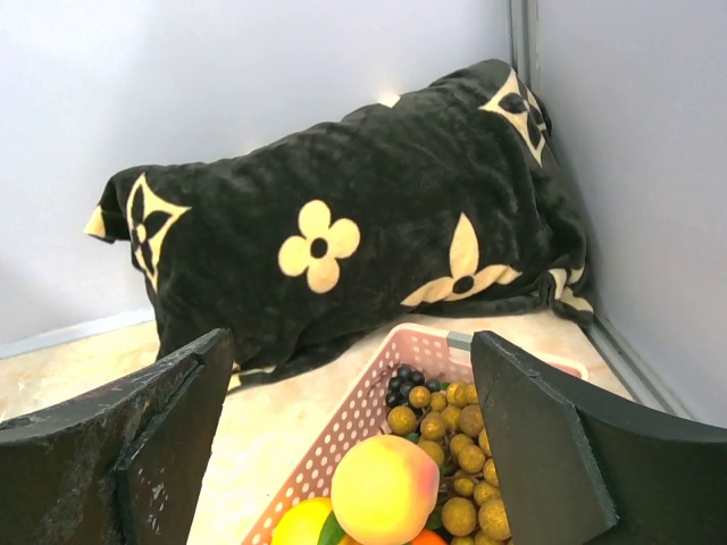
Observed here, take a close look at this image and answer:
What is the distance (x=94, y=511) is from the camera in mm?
71

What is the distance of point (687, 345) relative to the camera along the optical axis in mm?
443

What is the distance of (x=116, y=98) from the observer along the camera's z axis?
0.657 meters

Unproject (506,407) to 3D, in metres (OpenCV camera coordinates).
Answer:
(0.037, 0.034, 0.115)

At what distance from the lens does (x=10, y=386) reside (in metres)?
0.756

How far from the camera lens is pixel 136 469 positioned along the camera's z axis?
0.084 m

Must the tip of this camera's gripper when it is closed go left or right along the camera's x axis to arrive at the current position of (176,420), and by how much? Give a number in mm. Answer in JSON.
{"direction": "left", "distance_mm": 40}

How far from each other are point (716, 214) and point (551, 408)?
0.384 metres

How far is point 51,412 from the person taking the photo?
0.080 meters

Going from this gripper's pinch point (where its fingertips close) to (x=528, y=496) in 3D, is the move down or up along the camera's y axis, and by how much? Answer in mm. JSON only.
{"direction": "down", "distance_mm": 30}

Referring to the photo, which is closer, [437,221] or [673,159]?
[673,159]

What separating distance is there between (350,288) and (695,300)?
361 mm

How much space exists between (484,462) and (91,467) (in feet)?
1.130

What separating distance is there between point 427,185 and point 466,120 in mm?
99

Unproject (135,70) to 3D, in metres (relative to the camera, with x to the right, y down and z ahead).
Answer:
(-0.331, -0.299, 0.641)

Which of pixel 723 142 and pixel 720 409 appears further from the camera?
pixel 720 409

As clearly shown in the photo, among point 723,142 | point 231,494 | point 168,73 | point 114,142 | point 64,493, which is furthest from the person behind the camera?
point 114,142

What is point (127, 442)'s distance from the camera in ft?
0.267

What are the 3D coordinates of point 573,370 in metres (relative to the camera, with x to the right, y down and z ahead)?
(0.194, 0.087, 0.410)

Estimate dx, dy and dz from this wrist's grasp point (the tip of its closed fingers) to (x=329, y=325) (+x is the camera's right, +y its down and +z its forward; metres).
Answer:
(-0.040, 0.044, 0.438)

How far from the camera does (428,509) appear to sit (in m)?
0.324

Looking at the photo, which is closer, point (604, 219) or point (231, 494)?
point (231, 494)

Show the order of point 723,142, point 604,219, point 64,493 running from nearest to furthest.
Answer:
1. point 64,493
2. point 723,142
3. point 604,219

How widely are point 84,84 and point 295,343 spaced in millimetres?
491

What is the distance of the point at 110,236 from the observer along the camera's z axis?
0.655 meters

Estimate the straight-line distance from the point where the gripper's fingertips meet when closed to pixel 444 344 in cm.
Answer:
35.9

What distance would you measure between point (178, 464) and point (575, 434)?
8.7 cm
